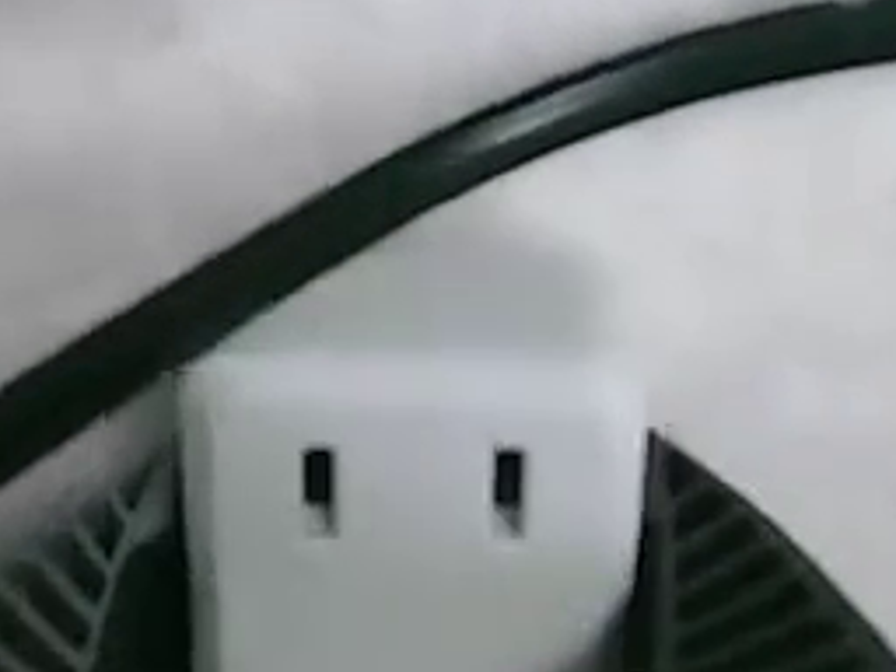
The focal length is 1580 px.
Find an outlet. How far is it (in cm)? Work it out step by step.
Location: (418, 446)
Opposite edges: (201, 588), (628, 588)
Apparent span = 628 - 201 = 427 px
Physical span ≈ 2.9 cm
Distance = focal length * physical span / apparent span = 1580 * 2.9 / 427 = 10.7 cm
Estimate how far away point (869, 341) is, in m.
0.125
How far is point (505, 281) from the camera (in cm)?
11.7
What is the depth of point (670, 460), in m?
0.120
